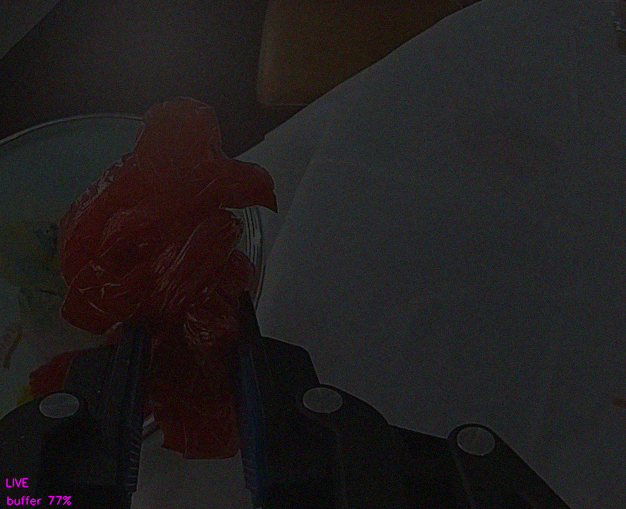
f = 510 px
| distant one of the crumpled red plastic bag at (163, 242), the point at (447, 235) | point at (447, 235) |
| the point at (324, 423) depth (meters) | 0.075 |
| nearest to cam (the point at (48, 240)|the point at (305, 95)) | point at (48, 240) |
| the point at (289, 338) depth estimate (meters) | 0.191 |
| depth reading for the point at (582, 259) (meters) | 0.216 |
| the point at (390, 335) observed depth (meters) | 0.190 |
